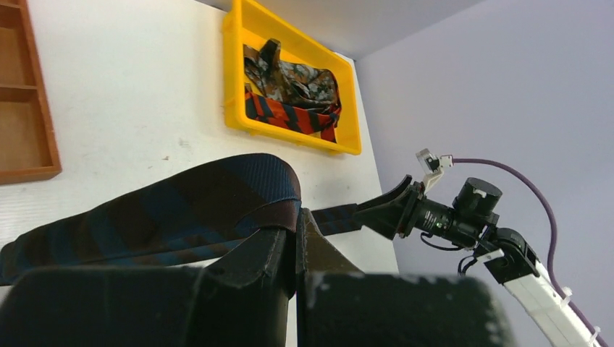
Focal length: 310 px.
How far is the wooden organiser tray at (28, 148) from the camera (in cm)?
32.6
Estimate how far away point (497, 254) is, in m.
0.48
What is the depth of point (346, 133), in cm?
79.0
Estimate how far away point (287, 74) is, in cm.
68.2
